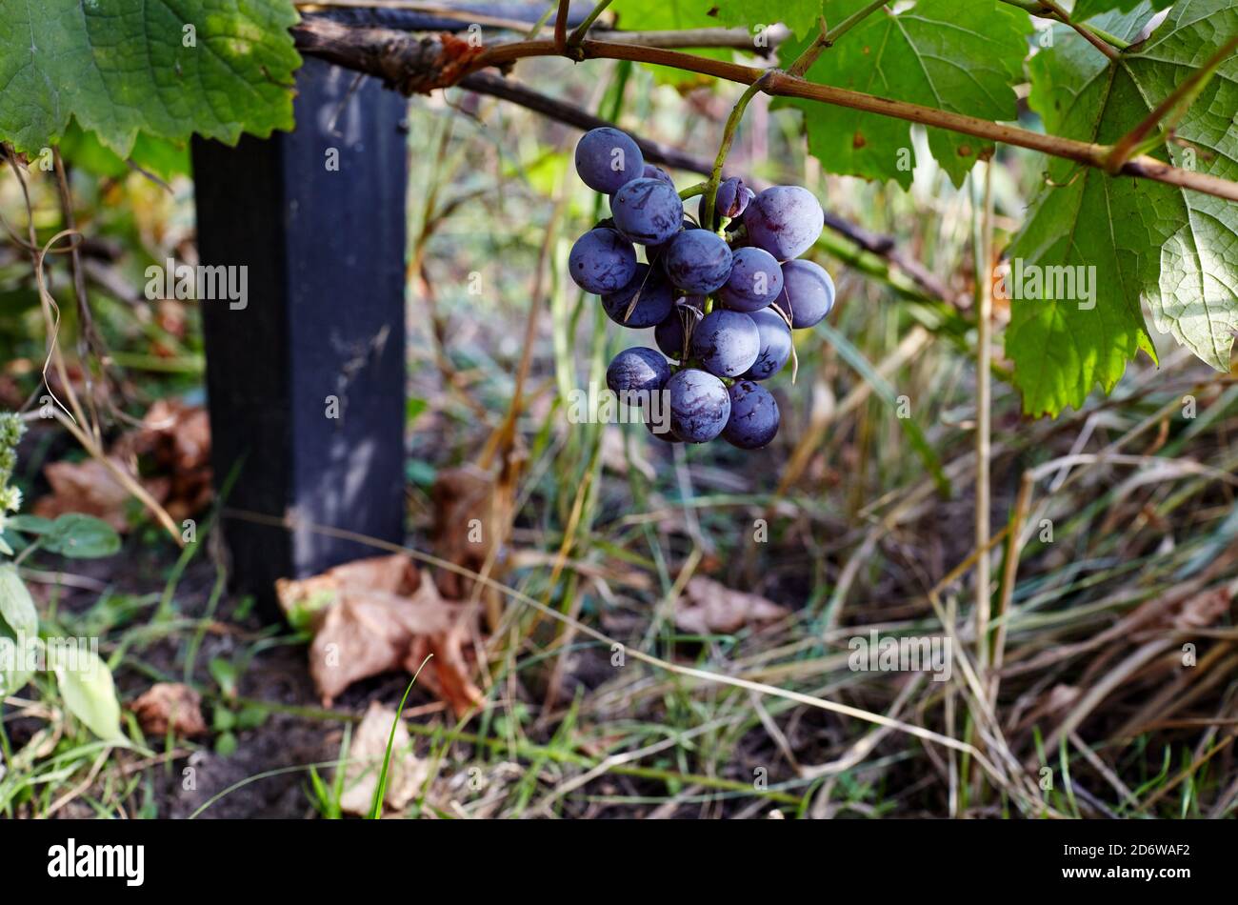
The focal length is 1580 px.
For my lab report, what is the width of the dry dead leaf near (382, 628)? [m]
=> Approximately 0.064 metres.
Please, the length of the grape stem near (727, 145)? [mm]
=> 39 millimetres end to end.
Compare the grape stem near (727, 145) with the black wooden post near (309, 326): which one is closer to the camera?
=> The grape stem is the nearer one.
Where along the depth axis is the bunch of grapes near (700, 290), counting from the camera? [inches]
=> It's roughly 14.3 inches from the lens.
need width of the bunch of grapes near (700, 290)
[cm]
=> About 6.1 centimetres.
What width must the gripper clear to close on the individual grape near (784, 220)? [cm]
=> 1.9 centimetres wide.
